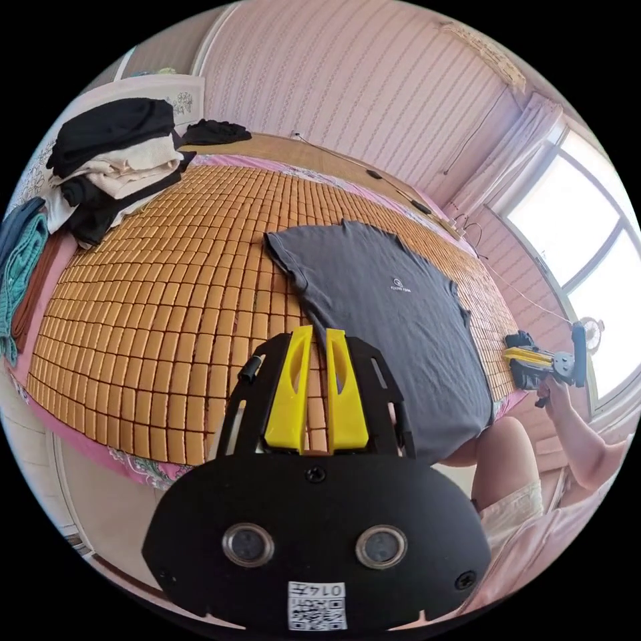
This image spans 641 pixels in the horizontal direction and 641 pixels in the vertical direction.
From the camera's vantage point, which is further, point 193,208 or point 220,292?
point 193,208

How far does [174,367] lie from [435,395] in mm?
521

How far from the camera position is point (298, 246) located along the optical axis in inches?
17.97

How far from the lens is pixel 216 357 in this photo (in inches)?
10.47

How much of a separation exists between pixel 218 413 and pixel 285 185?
0.819 m

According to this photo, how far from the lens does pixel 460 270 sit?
872mm

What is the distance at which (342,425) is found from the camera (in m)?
0.066

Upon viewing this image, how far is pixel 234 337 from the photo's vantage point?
293mm

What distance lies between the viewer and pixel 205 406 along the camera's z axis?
227mm

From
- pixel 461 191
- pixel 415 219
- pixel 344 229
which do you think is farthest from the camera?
pixel 461 191

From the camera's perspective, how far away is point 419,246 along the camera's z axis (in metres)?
0.778

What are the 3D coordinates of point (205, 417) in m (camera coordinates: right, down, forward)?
(-0.166, 0.130, 0.219)

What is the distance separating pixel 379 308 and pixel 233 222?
0.448m

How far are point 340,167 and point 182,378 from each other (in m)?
1.615

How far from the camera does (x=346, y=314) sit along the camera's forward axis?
397mm

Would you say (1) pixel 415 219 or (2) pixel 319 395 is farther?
(1) pixel 415 219

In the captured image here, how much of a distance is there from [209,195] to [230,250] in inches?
12.06

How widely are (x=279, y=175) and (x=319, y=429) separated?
97.2cm

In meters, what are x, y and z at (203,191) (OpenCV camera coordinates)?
(-0.405, -0.456, 0.465)

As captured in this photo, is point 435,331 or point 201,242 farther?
point 435,331

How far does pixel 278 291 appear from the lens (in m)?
0.367

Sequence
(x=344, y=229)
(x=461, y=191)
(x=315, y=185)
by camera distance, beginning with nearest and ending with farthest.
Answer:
(x=344, y=229) < (x=315, y=185) < (x=461, y=191)

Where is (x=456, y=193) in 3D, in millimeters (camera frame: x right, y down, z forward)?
(1938, -1917, 1883)
